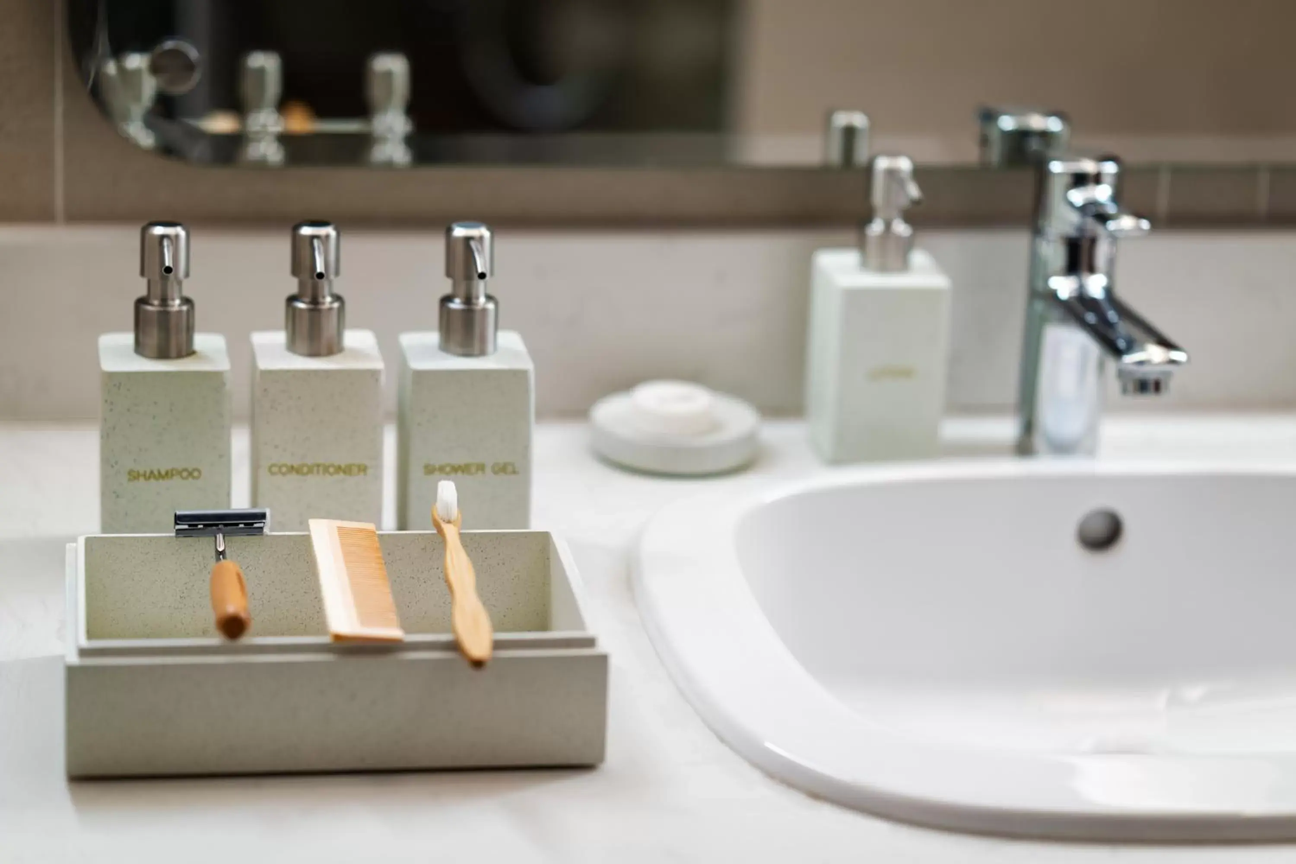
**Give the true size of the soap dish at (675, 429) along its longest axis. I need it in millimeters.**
Around 100 mm long.

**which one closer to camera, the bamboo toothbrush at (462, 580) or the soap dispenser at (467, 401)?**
The nearer one is the bamboo toothbrush.

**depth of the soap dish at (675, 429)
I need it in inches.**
Roughly 58.9 in from the viewpoint.

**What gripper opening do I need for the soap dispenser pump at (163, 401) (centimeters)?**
Approximately 6.5 cm.

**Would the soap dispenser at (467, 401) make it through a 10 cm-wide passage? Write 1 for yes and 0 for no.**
1

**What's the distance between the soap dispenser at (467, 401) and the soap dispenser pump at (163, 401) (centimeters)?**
The distance is about 15.4 cm.

